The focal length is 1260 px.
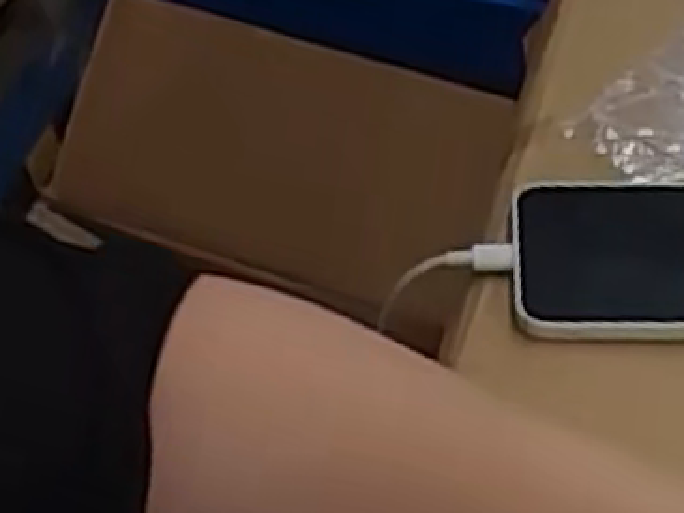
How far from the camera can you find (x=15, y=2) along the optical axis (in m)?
2.037

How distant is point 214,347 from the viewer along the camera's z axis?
377mm

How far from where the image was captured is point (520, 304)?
499 millimetres

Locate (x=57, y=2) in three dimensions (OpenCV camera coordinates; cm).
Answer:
(-47.4, -42.3, 212.2)

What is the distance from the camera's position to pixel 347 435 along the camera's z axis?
34.8 centimetres

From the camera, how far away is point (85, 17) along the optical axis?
7.041ft

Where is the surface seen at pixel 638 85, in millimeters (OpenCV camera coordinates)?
(139, -80, 588)

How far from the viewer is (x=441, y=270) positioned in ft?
1.702

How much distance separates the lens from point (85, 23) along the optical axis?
215.5 centimetres

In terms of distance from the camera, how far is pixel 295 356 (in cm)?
37.3

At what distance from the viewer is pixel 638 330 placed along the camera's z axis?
18.93 inches

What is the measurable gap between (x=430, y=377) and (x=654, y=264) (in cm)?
16.9

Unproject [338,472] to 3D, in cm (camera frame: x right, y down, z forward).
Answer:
(-0.1, 5.9, 34.6)

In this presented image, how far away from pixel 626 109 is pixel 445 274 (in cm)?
12.9
